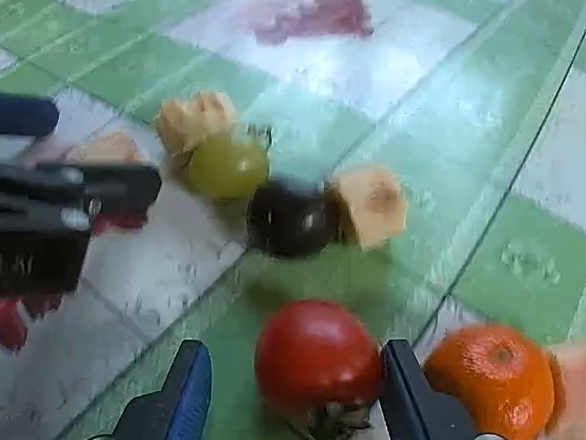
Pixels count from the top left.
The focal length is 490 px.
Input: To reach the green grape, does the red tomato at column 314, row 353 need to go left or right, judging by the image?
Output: left
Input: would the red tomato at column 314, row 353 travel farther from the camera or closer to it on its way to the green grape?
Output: farther
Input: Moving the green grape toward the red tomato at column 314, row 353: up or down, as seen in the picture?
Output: down
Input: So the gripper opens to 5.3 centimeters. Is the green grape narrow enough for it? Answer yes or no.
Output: yes
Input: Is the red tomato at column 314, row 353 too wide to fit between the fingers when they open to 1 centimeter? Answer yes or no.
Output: yes
